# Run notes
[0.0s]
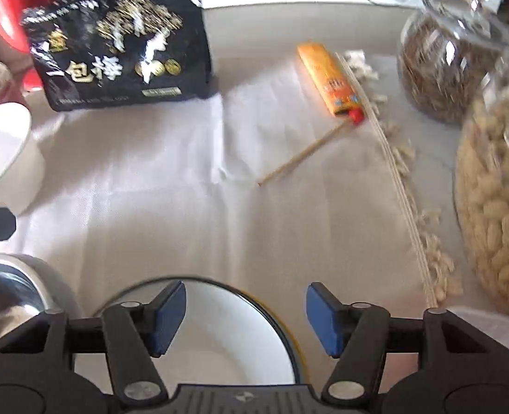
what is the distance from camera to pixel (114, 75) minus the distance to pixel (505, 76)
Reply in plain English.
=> 166 mm farther.
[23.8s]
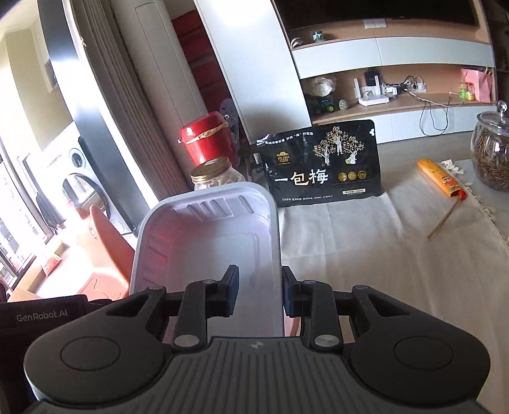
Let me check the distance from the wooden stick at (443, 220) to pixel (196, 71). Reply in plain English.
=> About 1853 mm, straight-line.
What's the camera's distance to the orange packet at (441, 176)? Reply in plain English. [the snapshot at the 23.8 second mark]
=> 398 mm or so.
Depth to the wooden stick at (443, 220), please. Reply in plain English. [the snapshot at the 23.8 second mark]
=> The wooden stick at (443, 220) sits about 325 mm away.
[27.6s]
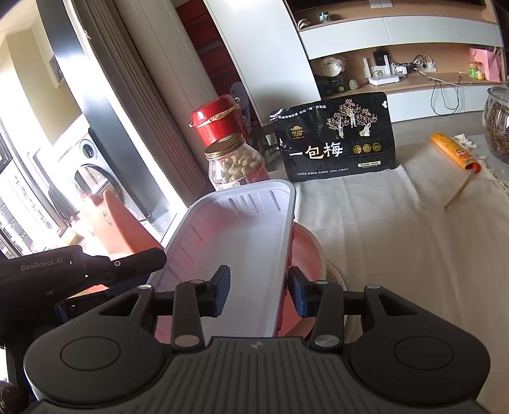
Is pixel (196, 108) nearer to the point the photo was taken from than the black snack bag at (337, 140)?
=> No.
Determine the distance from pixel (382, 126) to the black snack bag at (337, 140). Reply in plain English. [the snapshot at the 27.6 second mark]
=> approx 96 mm
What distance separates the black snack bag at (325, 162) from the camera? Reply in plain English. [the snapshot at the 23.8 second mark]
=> About 448 mm from the camera.
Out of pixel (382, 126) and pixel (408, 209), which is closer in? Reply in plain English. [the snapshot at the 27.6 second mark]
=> Pixel (408, 209), by the look of it.
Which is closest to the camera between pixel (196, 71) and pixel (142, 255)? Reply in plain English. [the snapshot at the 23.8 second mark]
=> Pixel (142, 255) is closer.
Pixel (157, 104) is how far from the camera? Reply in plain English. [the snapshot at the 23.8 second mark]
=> Maybe 1348 mm.
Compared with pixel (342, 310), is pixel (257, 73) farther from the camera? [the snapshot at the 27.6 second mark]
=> Yes.
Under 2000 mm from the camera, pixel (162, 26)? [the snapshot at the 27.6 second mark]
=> Yes.
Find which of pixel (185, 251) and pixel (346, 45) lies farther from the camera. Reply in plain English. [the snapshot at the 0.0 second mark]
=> The more distant is pixel (346, 45).
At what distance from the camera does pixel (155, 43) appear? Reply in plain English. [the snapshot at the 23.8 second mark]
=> Around 1098 mm.
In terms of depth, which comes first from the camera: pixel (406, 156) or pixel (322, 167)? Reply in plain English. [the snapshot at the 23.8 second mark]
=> Pixel (322, 167) is closer to the camera.
